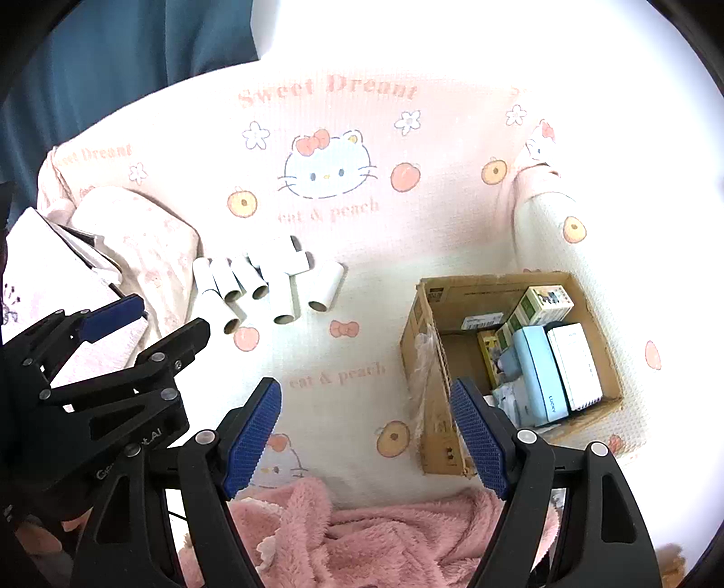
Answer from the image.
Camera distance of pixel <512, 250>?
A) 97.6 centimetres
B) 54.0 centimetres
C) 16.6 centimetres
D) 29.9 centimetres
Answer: B) 54.0 centimetres
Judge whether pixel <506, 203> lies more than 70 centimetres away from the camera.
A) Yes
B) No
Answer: B) No
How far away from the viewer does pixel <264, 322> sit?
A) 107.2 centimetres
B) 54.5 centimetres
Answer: B) 54.5 centimetres
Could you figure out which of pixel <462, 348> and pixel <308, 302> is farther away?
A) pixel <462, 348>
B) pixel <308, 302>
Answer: B) pixel <308, 302>
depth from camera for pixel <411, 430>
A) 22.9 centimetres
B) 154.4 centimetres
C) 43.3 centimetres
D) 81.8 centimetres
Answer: C) 43.3 centimetres
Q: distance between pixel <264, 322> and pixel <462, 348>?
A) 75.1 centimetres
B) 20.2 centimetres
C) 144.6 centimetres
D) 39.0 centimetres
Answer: D) 39.0 centimetres
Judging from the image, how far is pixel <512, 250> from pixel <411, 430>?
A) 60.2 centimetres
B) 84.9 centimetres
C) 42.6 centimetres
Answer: C) 42.6 centimetres
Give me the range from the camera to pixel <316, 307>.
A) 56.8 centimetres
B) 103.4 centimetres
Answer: A) 56.8 centimetres
